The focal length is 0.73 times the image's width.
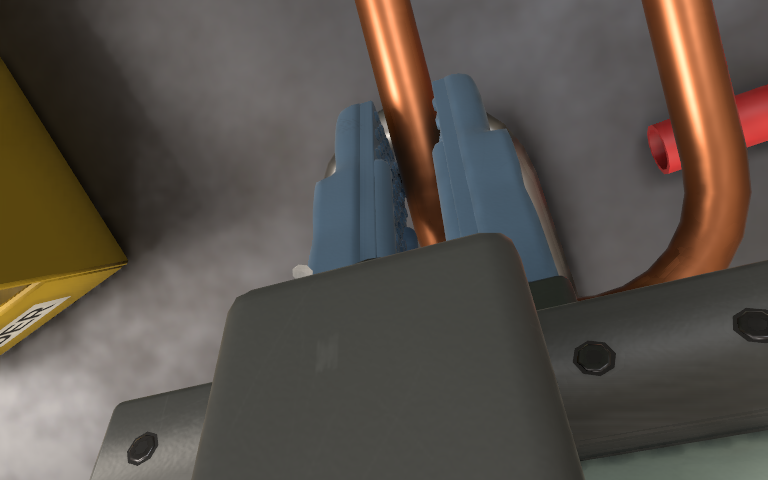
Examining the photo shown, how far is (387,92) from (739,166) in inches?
3.54

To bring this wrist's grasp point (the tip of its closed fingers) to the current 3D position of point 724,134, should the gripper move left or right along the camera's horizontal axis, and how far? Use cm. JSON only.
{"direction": "right", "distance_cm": 7.4}

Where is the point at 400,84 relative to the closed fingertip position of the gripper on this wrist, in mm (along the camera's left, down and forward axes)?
(4, -12, -5)

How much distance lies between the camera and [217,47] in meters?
0.280

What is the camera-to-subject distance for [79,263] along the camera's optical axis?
0.868 ft

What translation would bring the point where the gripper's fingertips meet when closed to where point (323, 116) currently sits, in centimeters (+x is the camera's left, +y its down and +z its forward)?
(3.8, -3.0, 11.8)

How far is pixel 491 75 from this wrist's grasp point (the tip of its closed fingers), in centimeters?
11.8

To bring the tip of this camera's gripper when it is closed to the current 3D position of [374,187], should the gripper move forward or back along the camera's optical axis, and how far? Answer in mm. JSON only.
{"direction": "back", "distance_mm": 35}

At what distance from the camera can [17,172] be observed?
0.263 m

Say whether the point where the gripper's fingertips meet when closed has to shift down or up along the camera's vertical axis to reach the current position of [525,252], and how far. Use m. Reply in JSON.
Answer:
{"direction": "down", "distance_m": 0.031}

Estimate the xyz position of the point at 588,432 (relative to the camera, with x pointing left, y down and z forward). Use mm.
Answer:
(-22, 21, 61)

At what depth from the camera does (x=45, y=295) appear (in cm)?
26.4

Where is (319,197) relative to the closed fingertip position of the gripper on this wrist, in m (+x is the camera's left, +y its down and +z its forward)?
(0.023, 0.020, -0.032)

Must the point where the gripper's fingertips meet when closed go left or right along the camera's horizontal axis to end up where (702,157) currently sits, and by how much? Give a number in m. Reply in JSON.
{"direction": "right", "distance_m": 0.070}

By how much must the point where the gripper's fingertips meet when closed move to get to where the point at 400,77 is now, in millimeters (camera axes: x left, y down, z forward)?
(4, -14, -5)

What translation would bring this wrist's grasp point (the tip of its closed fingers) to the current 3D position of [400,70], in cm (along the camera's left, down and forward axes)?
(0.4, -1.6, -0.5)

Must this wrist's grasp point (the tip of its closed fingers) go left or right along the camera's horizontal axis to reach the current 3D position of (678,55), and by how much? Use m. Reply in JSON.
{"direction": "right", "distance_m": 0.064}

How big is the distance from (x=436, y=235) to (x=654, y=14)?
78mm

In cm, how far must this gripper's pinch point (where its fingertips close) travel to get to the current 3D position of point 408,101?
0.9

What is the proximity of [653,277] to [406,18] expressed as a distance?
0.094 metres
